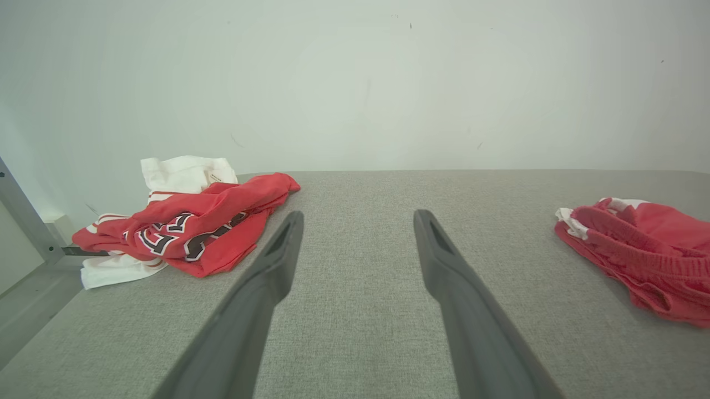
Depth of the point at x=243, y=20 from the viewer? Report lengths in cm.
53.3 cm.

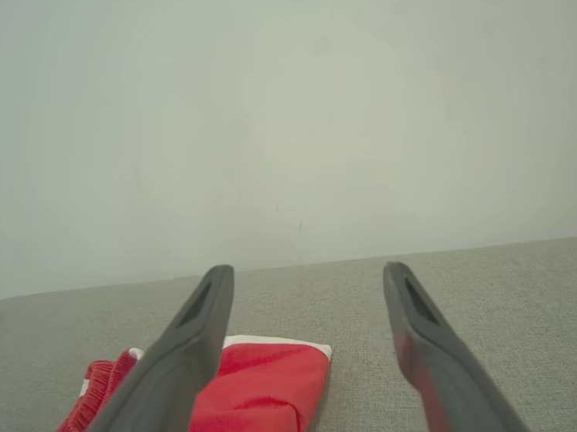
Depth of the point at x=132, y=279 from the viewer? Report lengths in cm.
76.5 cm.

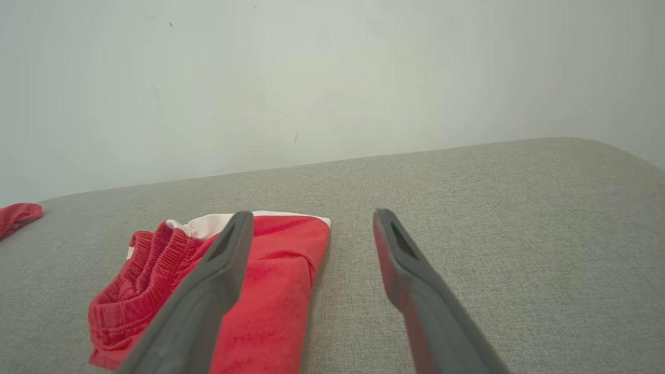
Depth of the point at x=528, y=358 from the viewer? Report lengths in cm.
17.7 cm.

